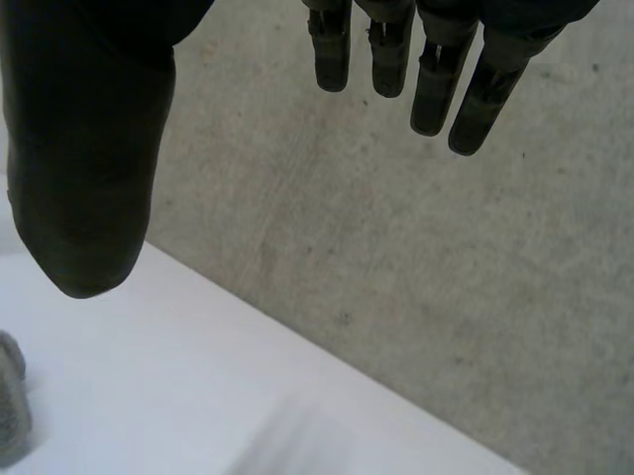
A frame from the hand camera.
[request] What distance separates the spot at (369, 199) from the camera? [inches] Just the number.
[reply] 26.4
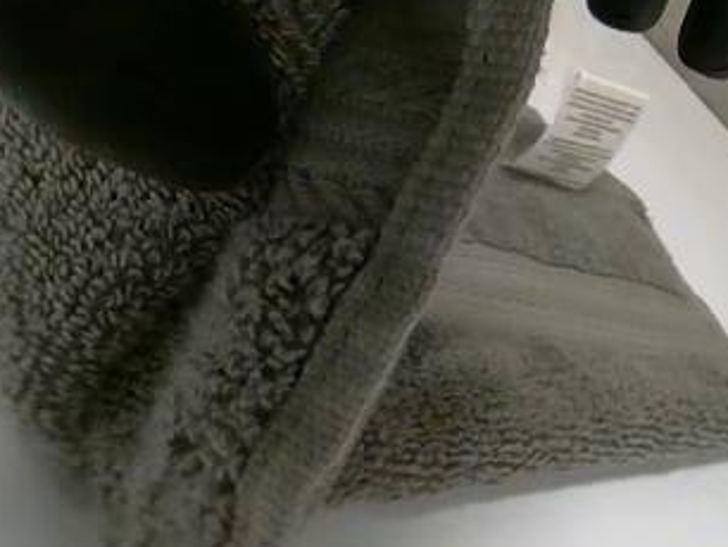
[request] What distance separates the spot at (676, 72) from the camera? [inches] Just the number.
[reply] 26.1
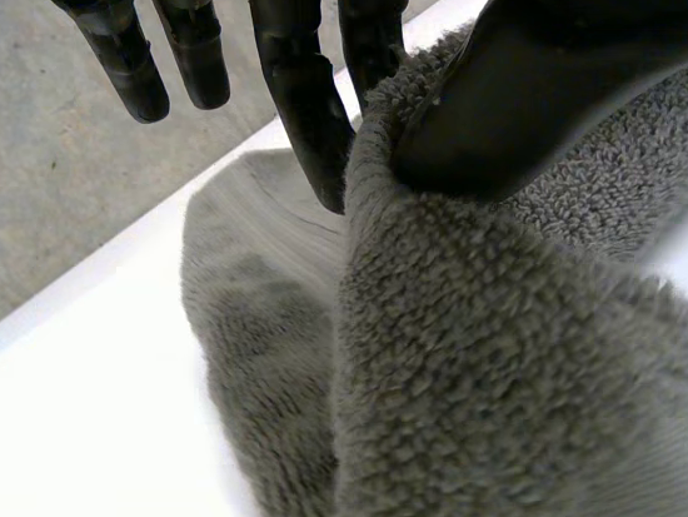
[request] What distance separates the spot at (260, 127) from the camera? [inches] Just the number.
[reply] 25.7
